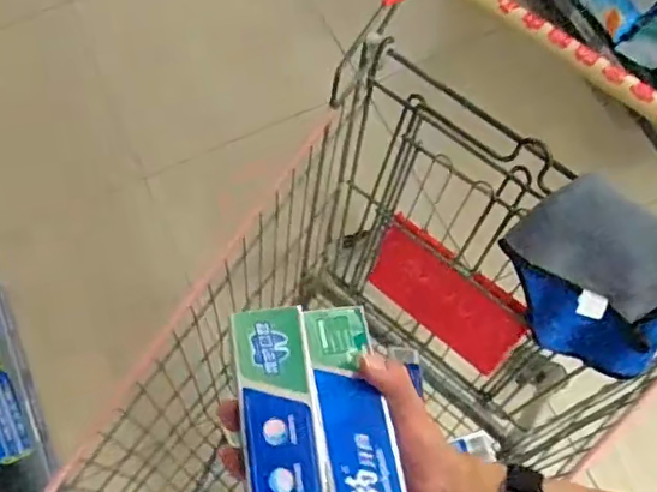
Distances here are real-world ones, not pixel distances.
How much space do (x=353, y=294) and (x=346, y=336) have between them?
62.3cm

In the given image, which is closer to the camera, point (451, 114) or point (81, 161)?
point (451, 114)

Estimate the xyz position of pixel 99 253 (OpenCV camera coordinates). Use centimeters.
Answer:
(-52.6, 1.8, 157.2)

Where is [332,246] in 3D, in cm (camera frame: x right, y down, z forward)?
(0.6, 0.1, 107.7)

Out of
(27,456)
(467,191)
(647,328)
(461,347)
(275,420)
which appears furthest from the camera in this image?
(27,456)

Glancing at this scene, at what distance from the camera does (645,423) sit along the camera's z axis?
53.24 inches

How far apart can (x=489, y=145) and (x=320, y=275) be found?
1.504 ft

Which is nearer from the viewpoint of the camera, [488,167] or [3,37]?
[488,167]

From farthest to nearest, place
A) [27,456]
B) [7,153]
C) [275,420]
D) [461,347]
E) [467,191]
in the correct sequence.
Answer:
[7,153]
[27,456]
[461,347]
[467,191]
[275,420]

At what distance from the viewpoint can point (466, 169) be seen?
754 millimetres

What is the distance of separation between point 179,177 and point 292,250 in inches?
28.61

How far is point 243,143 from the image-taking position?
1.530m

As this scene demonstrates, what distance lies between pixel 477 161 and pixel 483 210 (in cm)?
6.5

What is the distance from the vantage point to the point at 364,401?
43.2 centimetres

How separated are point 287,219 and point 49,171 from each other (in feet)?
3.109

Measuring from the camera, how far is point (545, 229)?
2.318 feet

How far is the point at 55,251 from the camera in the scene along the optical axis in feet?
5.112

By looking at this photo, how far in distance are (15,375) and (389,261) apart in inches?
31.22

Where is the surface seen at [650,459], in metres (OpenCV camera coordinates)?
(0.634, 0.419, 1.358)

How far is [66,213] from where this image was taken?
1.570 meters

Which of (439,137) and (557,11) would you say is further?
(557,11)

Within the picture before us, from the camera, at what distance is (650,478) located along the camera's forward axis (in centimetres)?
135.5

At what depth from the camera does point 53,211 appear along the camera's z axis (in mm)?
1566
